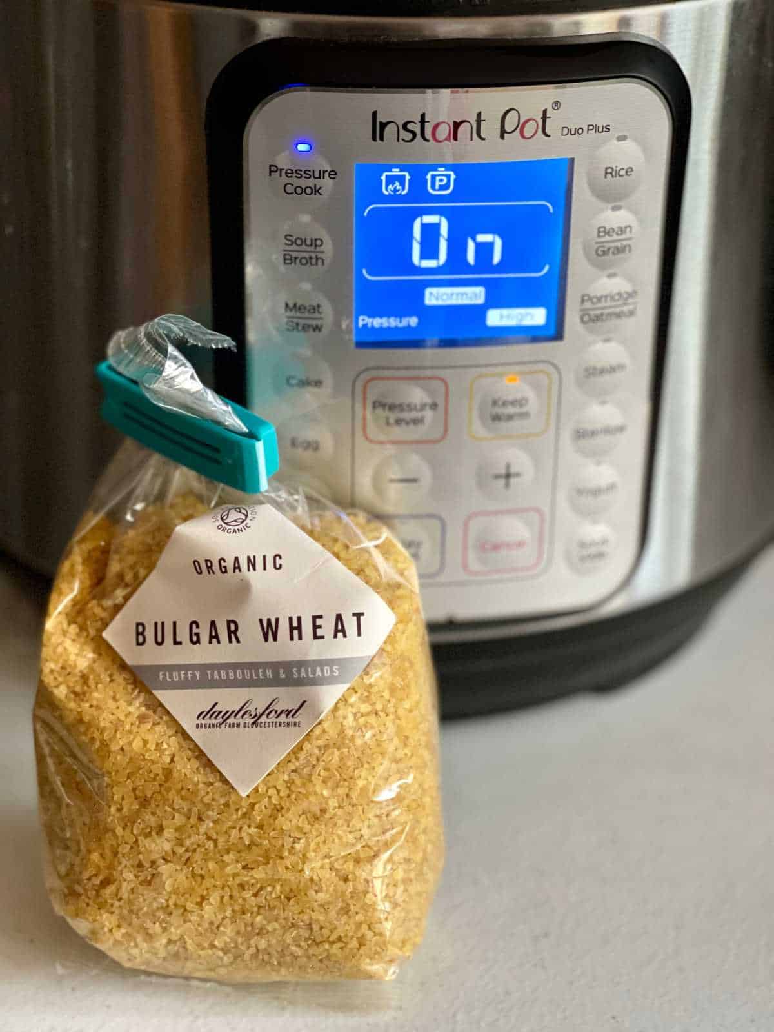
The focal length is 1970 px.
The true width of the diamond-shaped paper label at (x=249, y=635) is 71mm.
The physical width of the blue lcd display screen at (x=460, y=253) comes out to 59mm.
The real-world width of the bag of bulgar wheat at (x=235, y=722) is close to 105mm.
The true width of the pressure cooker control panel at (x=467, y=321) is 117mm.
